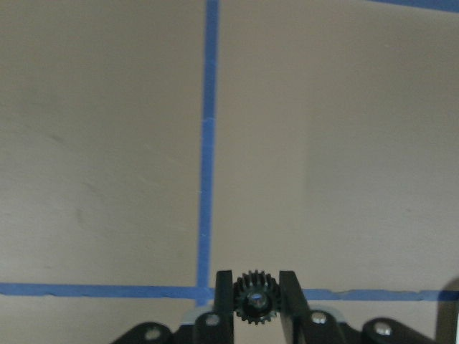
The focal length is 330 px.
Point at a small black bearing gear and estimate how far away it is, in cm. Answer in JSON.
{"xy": [257, 290], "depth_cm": 14.0}
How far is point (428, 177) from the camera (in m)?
0.278
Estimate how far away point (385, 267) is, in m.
0.283
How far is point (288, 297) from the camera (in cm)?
12.6
